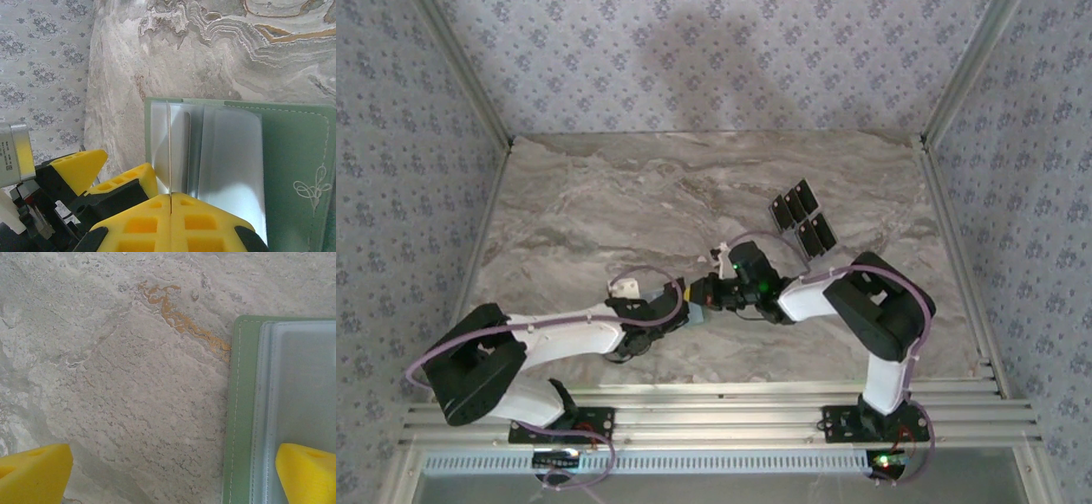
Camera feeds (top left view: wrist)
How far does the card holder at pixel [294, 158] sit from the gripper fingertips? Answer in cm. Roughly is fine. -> Roughly 6cm.
